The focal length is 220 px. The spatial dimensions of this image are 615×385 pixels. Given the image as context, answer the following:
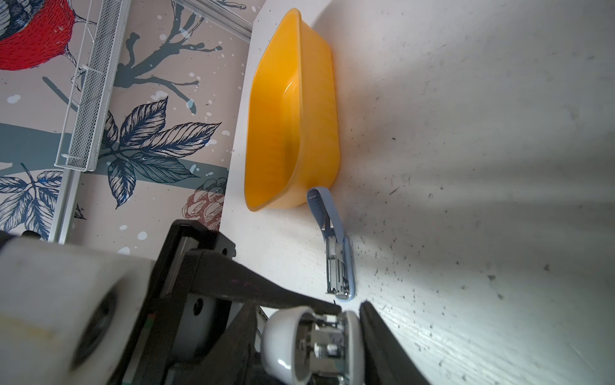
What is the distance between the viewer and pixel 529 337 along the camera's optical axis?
11.5cm

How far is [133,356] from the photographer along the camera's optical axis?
0.100 meters

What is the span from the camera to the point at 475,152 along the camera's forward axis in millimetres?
148

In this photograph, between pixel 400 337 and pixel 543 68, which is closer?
pixel 543 68

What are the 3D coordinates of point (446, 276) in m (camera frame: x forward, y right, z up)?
(0.151, 0.097, -0.057)

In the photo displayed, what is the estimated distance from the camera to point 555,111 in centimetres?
11.9

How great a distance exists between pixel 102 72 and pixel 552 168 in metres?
0.824

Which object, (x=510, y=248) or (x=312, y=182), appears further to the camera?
(x=312, y=182)

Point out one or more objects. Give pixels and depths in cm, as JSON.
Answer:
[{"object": "white stapler", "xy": [310, 346], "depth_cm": 8.5}, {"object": "pale blue stapler", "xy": [337, 256], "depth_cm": 21.9}]

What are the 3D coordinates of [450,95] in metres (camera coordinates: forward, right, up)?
(0.166, 0.111, 0.067)

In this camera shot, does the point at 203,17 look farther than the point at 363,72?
Yes

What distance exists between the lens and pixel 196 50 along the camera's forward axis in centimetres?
69.6

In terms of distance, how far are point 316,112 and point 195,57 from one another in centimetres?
67.1

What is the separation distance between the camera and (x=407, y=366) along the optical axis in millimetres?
62

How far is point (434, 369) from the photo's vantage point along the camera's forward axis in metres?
0.148

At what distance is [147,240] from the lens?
0.648 metres

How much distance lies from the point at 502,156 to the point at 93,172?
0.829 meters

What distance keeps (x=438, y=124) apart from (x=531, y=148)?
5.8cm
